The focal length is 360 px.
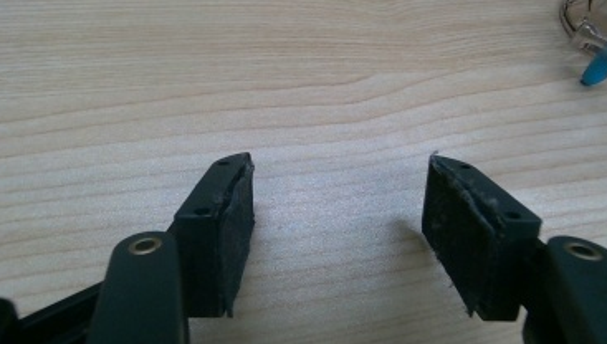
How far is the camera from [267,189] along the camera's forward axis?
0.115 metres

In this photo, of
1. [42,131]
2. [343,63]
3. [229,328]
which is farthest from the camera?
[343,63]

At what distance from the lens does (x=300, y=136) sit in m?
0.125

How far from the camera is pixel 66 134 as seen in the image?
0.395ft

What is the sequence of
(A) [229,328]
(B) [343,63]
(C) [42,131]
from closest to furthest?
(A) [229,328], (C) [42,131], (B) [343,63]

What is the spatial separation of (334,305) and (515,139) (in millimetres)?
90

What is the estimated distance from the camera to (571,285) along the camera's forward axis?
55 mm

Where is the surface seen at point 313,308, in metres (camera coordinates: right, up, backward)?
(0.003, -0.037, -0.098)

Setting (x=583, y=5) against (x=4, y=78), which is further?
(x=583, y=5)

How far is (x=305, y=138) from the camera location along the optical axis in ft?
0.411

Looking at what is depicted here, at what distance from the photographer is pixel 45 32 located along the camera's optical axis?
0.471 ft

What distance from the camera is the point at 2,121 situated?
0.398 feet

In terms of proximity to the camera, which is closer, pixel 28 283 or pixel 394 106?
pixel 28 283

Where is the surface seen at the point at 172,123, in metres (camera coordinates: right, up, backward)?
(-0.046, 0.017, -0.125)

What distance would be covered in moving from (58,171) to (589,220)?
17.2cm

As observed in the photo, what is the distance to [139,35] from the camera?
5.74 inches

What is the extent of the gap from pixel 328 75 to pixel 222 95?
0.138 feet

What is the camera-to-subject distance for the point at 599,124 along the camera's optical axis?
0.136 meters

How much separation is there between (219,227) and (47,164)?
0.272 feet

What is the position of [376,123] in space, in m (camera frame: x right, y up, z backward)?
(0.027, 0.018, -0.130)

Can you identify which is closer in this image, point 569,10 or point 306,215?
point 306,215

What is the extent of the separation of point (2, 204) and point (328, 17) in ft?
0.455

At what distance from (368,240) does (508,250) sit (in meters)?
0.047
